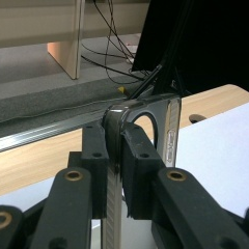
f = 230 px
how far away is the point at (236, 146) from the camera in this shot 0.466 meters.
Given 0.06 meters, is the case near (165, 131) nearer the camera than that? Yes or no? No.
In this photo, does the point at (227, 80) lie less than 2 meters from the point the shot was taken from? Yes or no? Yes.
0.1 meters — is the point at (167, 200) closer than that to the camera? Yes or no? Yes.
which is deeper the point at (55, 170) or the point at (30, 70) The point at (30, 70).
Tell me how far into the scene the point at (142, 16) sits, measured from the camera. 1.728 meters.
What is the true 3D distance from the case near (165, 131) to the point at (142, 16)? 1.792 meters.
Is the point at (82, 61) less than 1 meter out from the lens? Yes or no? No.
